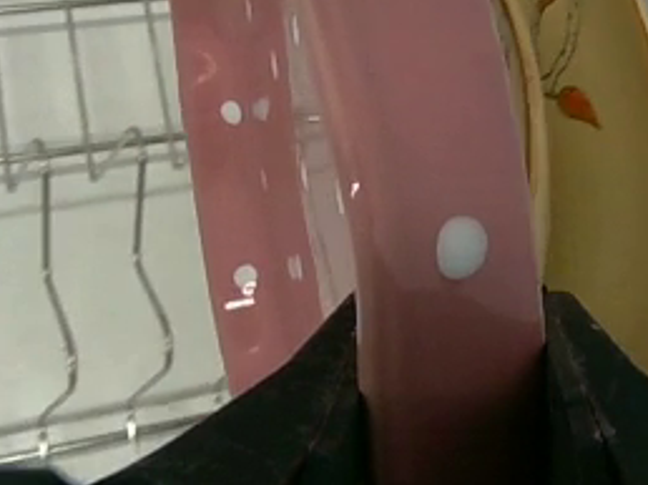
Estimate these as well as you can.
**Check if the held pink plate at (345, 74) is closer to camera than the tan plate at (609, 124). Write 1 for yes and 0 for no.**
1

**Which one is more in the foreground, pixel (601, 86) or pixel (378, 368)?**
Pixel (378, 368), I think.

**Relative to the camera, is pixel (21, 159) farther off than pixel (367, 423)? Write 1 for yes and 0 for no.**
1

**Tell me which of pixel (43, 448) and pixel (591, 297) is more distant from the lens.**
The farther one is pixel (43, 448).

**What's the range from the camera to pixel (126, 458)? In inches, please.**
15.2 inches.

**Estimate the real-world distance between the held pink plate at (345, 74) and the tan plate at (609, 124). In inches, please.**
Roughly 5.7 inches in a straight line.

